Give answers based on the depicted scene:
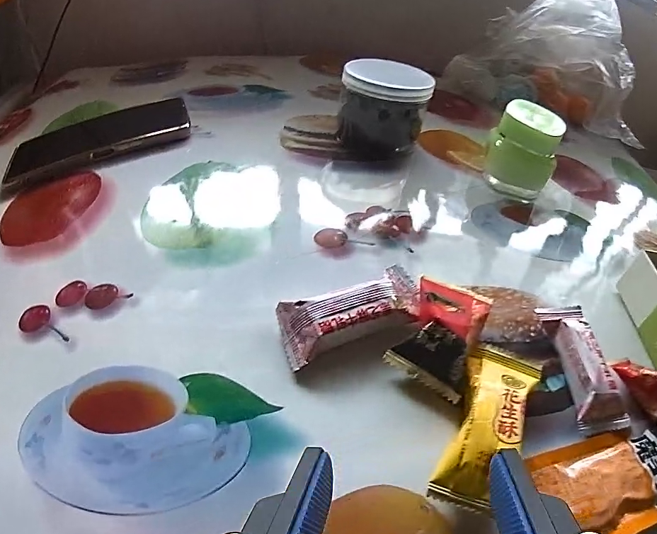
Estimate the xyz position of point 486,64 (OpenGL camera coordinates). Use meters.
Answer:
(0.165, 0.239, -0.438)

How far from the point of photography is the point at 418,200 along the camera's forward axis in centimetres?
28.9

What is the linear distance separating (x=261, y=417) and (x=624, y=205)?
1.207 ft

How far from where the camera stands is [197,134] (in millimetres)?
332

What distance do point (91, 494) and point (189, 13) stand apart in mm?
530

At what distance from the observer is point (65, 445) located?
15.0 cm

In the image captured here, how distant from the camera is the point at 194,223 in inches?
9.91

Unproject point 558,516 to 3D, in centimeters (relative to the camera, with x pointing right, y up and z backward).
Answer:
(4.7, -5.0, -6.9)

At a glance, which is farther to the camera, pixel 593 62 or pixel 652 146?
pixel 652 146

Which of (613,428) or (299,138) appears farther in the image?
(299,138)

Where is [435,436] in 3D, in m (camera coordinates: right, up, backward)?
(0.044, -0.070, -0.168)

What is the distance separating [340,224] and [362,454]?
14.2 cm

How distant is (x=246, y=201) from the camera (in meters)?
0.27

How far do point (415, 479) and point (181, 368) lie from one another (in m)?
0.11

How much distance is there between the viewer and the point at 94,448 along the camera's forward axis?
0.496 feet

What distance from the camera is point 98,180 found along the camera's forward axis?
281 mm

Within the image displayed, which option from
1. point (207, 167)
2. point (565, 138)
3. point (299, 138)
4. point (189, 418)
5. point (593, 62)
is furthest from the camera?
point (565, 138)

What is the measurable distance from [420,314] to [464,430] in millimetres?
59

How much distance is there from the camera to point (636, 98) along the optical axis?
54.7 cm

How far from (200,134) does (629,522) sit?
1.236ft

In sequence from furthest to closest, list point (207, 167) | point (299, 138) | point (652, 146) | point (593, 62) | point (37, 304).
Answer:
1. point (652, 146)
2. point (593, 62)
3. point (299, 138)
4. point (207, 167)
5. point (37, 304)

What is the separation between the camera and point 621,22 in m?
0.47

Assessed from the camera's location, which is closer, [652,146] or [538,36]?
[538,36]
